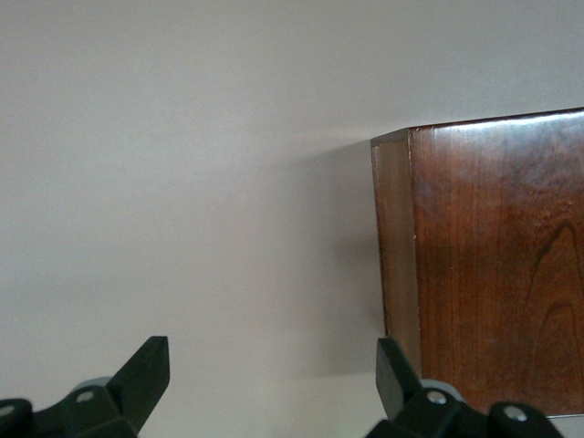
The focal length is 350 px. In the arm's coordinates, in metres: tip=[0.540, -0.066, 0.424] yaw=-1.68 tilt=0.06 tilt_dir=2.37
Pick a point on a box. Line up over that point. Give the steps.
Box: at (492, 265)
Going straight down, the gripper lands at: (298, 224)
Gap right in the image ≈ 0.214 m
Gap up in the image ≈ -0.016 m
Image right, in the arm's axes = (cos(yaw), sin(yaw)) = (cos(-1.68), sin(-1.68)) = (-0.109, -0.994)
Image up, in the arm's axes = (-sin(yaw), cos(yaw)) = (0.994, -0.109)
Move = gap right × image right + gap up × image up = 0.214 × (-0.109, -0.994) + (-0.016) × (0.994, -0.109) = (-0.039, -0.211) m
New position = tip + move = (0.540, -0.066) + (-0.039, -0.211) = (0.501, -0.277) m
Length of the move = √((-0.039)² + (-0.211)²) = 0.215 m
Lined up to begin with (within 0.02 m)? 0.215 ≥ 0.02, so no
